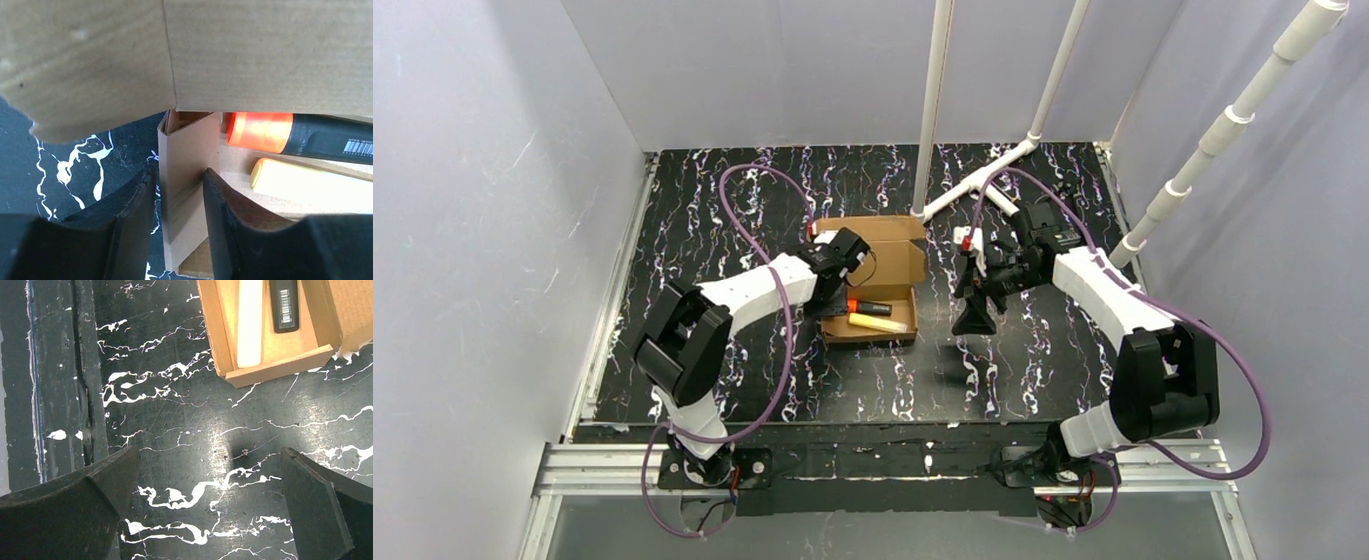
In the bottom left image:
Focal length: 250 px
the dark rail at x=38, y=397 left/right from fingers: Left 0.233 metres.
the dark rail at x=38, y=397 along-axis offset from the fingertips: 0.160 metres.
